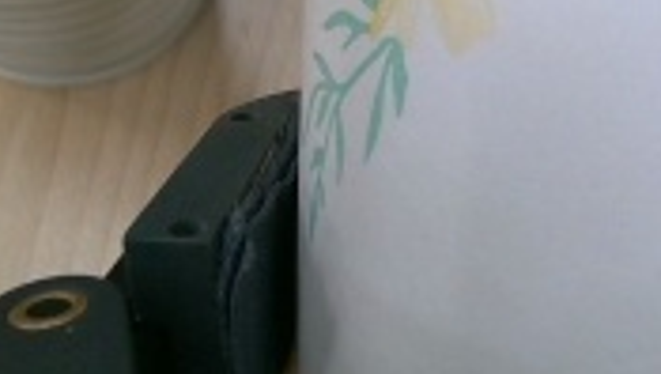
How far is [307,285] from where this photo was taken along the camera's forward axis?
8.0 cm

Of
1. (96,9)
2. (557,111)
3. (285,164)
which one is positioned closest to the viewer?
(557,111)

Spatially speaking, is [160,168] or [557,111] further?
[160,168]

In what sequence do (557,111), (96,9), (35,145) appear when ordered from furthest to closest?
1. (35,145)
2. (96,9)
3. (557,111)

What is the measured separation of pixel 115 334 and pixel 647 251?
0.142 feet

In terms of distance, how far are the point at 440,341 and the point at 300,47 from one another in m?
0.168

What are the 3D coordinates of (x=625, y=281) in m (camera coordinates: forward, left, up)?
(0.062, -0.023, -0.007)

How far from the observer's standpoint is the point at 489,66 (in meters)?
0.063

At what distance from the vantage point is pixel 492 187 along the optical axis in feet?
0.211

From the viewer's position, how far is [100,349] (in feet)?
0.227

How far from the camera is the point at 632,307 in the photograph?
62mm

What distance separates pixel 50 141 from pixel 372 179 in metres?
0.164

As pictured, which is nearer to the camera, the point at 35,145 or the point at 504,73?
the point at 504,73

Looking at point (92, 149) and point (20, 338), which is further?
point (92, 149)

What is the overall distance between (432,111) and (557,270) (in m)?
0.016

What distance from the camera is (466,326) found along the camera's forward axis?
6.7cm

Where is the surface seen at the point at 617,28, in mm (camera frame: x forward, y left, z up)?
(59, -22, 12)

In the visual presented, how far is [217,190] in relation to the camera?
82mm

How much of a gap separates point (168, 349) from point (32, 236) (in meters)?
0.144

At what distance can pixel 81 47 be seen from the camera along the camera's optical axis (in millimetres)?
208

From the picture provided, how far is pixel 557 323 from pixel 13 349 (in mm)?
43

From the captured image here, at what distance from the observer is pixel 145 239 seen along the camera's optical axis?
0.075 metres

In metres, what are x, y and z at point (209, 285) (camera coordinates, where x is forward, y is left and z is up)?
(0.074, 0.010, -0.008)
